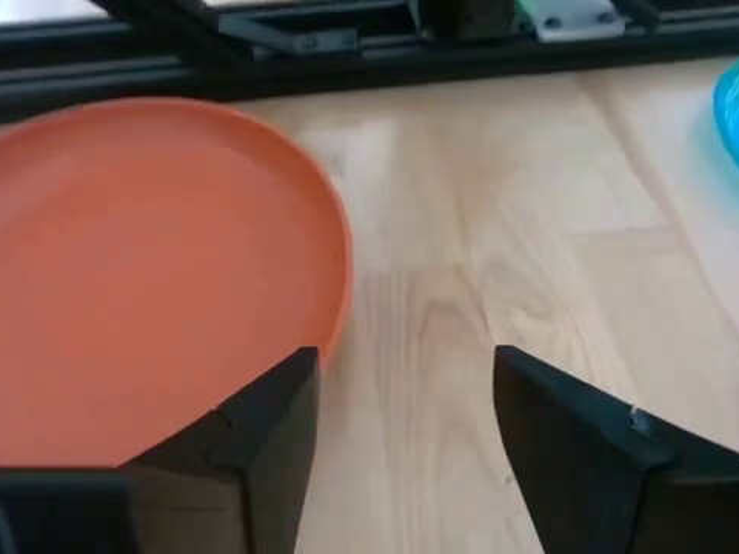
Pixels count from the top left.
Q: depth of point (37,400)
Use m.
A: 0.17
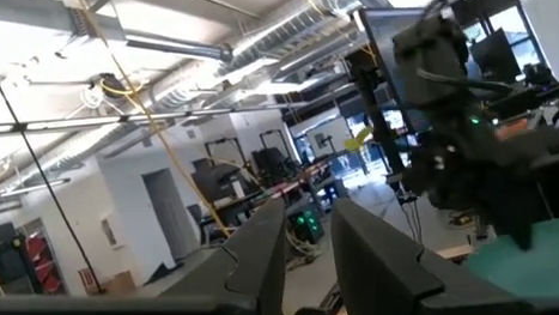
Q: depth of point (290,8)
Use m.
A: 4.64
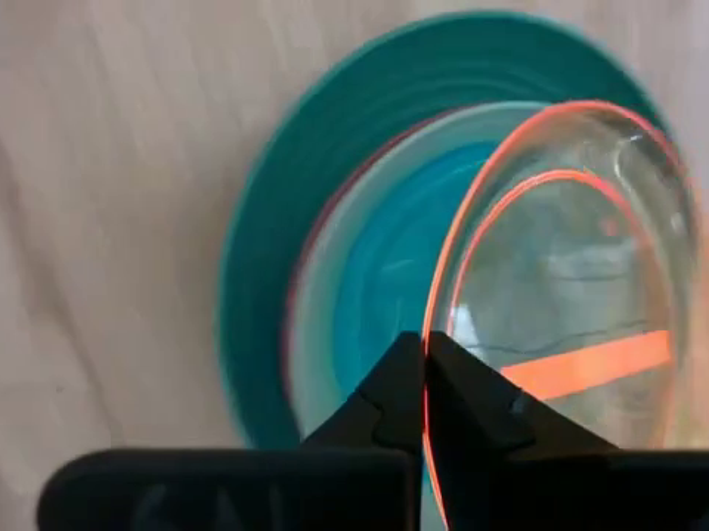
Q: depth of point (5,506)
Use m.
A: 0.22
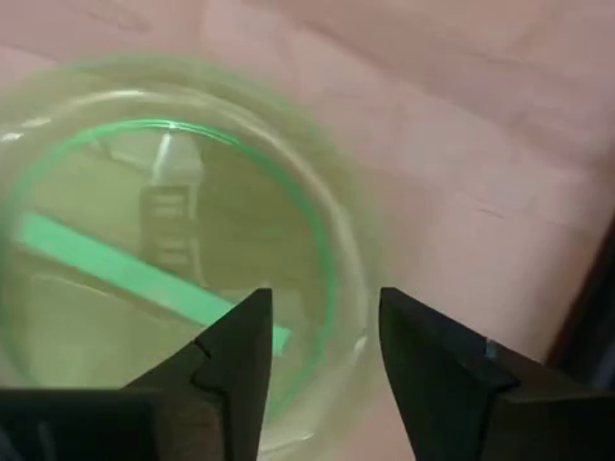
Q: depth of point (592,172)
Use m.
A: 0.15
